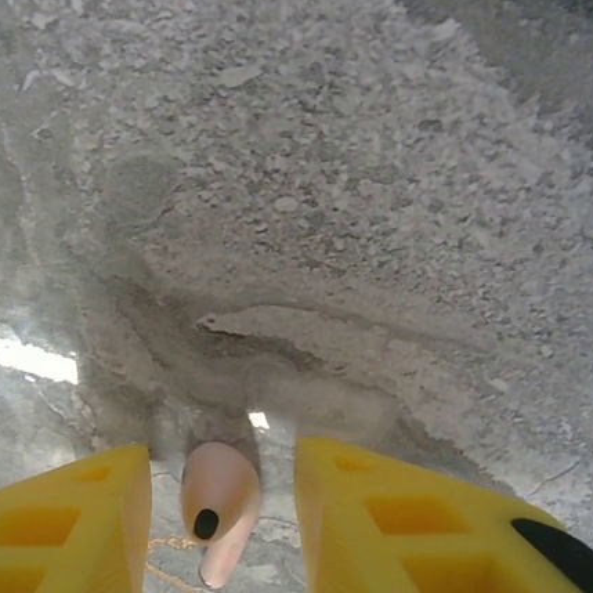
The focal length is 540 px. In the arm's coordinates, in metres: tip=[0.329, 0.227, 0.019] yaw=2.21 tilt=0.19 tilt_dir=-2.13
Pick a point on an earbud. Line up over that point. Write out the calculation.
Earbud: pixel (217, 498)
Where the gripper would land: (222, 466)
Offset right in the image ~ 0.000 m
Offset up in the image ~ -0.002 m
Image right, in the arm's axes = (cos(yaw), sin(yaw)) = (cos(2.21), sin(2.21)) = (-0.597, 0.803)
Image up, in the arm's axes = (-sin(yaw), cos(yaw)) = (-0.803, -0.597)
Move = offset right * image right + offset up * image up = 0.000 * (-0.597, 0.803) + (-0.002) * (-0.803, -0.597) = (0.002, 0.001) m
Target = tip + move = (0.329, 0.227) + (0.002, 0.001) = (0.331, 0.228) m
Length of the move = sqrt(0.002**2 + 0.001**2) = 0.002 m
Lined up before the move (within 0.02 m)? 0.002 < 0.02, so yes
